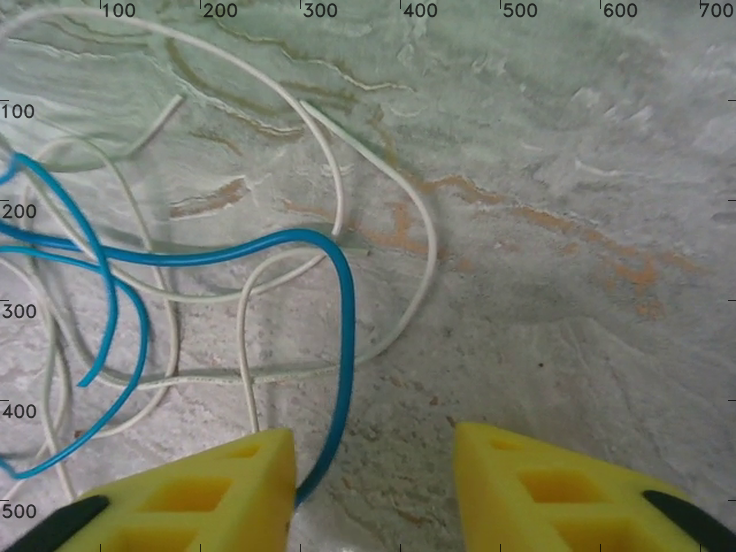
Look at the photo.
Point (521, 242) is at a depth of four inches.
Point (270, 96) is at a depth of five inches.
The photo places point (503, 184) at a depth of four inches.
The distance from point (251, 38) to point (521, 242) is three inches.
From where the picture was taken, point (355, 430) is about four inches away.
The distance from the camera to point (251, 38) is five inches.
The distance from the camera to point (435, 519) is four inches.
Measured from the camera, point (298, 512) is four inches away.
